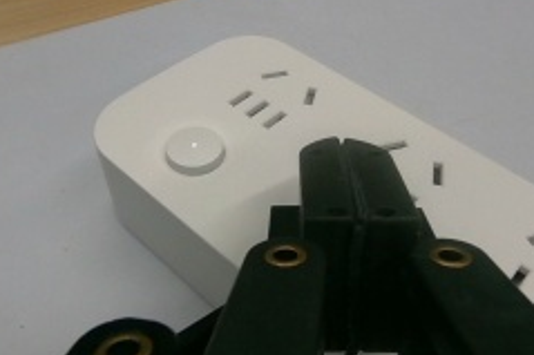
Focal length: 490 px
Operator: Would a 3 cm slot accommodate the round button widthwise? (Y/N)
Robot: Y
